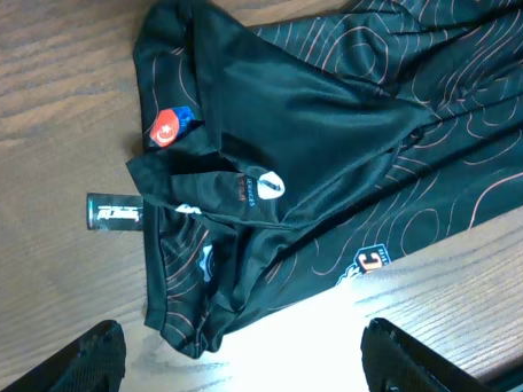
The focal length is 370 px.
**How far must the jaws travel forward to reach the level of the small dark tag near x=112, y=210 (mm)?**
~209 millimetres

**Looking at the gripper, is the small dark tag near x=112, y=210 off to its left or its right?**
left

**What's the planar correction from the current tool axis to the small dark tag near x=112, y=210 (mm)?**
111 millimetres to the left / 68 millimetres down

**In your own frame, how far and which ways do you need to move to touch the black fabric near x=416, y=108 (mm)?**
138 millimetres to the right / 13 millimetres up / 231 millimetres forward

